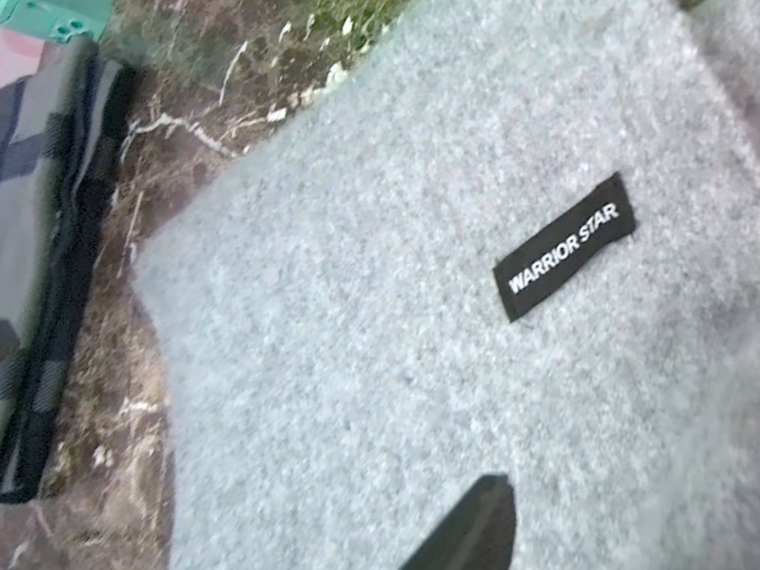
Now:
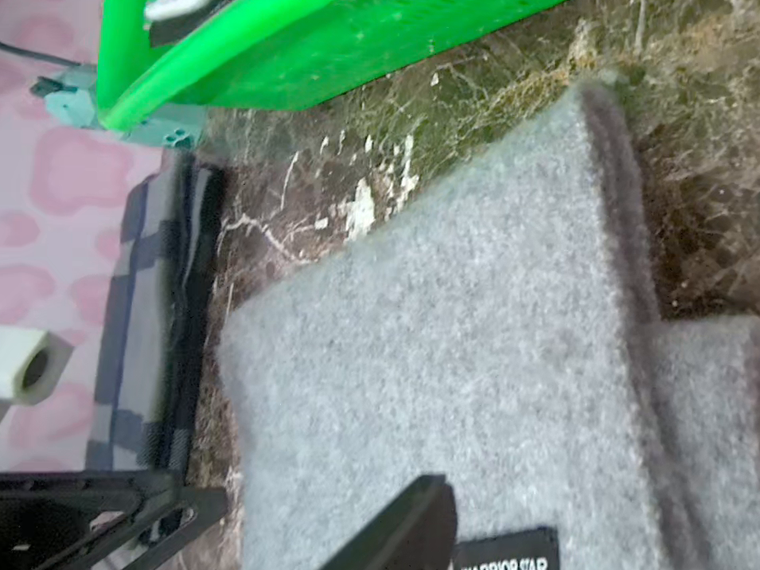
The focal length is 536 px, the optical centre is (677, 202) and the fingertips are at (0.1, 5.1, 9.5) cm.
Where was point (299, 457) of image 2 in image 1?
[266, 321]
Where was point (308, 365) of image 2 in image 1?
[271, 220]
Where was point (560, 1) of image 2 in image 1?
out of view
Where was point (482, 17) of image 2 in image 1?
out of view
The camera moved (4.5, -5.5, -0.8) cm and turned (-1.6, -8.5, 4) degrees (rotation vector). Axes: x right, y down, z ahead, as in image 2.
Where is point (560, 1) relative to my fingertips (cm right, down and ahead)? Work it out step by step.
Match in image 1: out of view, so can't triangulate
Estimated depth ≈ 22.6 cm
Right of the camera ≈ -5.0 cm
Down from the camera ≈ -7.9 cm
Offset = (right, down, depth) - fingertips = (-5.0, -7.9, 22.6) - (0.1, 5.1, 9.5) = (-5.1, -13.0, 13.1) cm
Between the fingers? no
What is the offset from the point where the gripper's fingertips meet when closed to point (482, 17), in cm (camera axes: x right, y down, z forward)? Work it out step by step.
Match in image 1: out of view, so can't triangulate
Estimated depth ≈ 23.0 cm
Right of the camera ≈ -8.4 cm
Down from the camera ≈ -7.4 cm
Offset = (right, down, depth) - fingertips = (-8.4, -7.4, 23.0) - (0.1, 5.1, 9.5) = (-8.5, -12.5, 13.5) cm
Between the fingers? no
